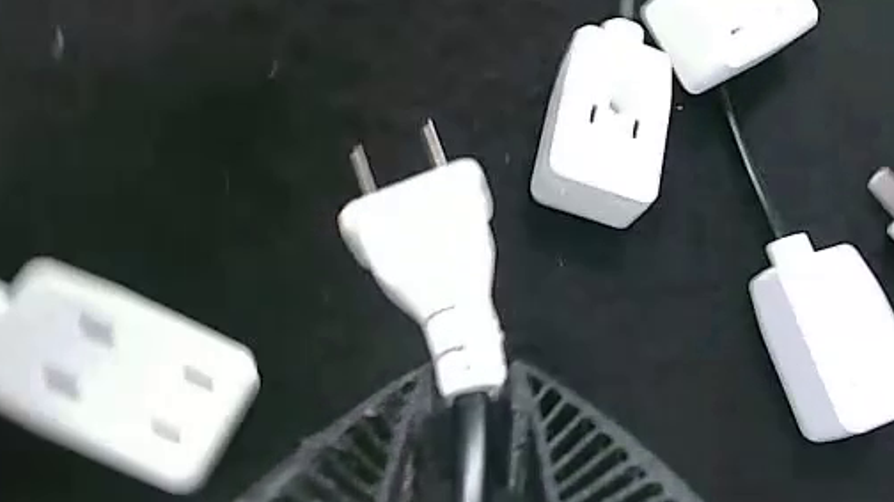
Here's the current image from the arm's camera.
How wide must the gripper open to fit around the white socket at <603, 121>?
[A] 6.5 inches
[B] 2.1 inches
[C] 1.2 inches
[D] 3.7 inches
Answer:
[C]
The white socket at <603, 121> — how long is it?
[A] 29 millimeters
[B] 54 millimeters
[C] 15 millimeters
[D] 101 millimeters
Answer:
[B]
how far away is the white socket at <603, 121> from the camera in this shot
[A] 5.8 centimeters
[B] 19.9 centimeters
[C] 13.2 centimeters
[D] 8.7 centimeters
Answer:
[B]
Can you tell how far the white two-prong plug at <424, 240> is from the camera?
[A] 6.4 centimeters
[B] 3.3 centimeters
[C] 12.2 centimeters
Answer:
[C]
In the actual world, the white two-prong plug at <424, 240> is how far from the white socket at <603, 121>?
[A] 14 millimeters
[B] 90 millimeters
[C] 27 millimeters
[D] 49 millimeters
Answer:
[B]
